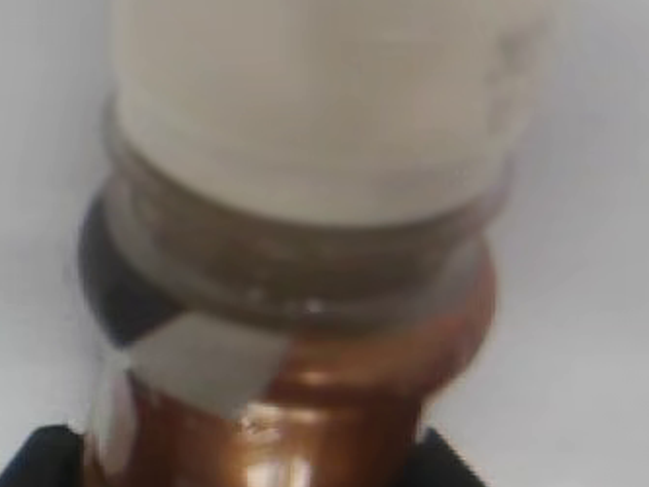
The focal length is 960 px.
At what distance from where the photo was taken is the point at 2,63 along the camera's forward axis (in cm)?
10.6

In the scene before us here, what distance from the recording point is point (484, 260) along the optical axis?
0.12 metres

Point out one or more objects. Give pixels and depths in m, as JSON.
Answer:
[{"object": "glossy bronze coffee", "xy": [275, 396], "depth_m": 0.081}]

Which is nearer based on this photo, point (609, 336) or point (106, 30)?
point (106, 30)

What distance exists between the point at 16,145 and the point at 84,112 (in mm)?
10

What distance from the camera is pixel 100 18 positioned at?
10.3cm

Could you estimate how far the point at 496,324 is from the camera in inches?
5.03

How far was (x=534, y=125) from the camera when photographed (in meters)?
0.11

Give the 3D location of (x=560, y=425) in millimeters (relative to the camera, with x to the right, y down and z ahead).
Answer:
(33, 26, 140)

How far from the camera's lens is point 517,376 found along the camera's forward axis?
5.28 inches

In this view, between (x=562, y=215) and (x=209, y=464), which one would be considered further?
(x=562, y=215)

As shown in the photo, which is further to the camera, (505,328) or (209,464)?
(505,328)

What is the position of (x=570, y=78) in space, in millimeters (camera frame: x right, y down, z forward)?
(26, -18, 107)

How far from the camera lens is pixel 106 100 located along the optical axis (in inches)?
4.26

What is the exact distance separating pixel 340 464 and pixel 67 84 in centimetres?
5.4

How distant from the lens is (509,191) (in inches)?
4.55
